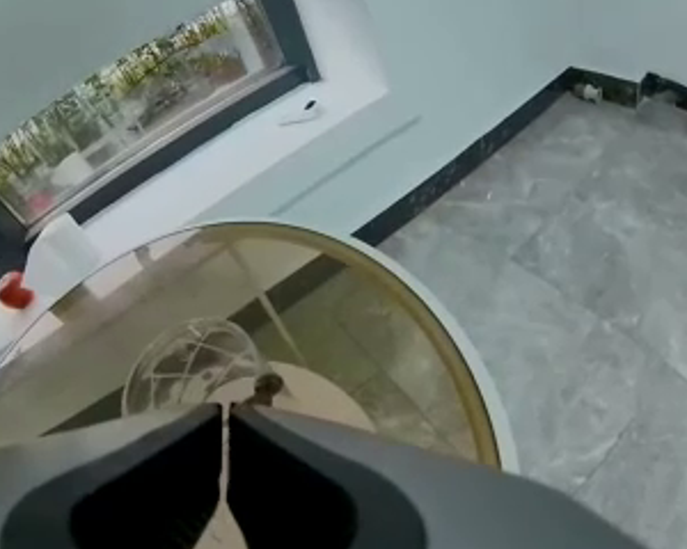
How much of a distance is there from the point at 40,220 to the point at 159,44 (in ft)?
1.901

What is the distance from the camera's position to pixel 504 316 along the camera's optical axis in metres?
0.764

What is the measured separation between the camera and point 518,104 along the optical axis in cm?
104.3

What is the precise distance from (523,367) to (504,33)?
835 mm

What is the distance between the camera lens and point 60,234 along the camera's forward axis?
0.494 m

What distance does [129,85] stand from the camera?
70.3 cm

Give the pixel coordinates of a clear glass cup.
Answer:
(182, 367)

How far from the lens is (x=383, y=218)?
919 mm

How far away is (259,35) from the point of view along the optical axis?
84.4cm

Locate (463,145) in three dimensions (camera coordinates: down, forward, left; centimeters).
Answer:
(-35.4, 96.7, -35.2)

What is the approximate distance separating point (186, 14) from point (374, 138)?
1.558 ft

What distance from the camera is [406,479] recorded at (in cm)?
7.2

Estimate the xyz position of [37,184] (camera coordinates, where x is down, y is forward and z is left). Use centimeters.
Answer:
(-23.6, 65.9, 79.6)

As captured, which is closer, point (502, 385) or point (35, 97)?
point (35, 97)

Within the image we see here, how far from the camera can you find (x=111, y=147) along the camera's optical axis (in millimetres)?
749

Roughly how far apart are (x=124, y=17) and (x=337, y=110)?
0.473 m

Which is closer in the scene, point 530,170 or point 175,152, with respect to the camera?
point 175,152

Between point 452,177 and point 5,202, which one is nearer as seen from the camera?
point 5,202
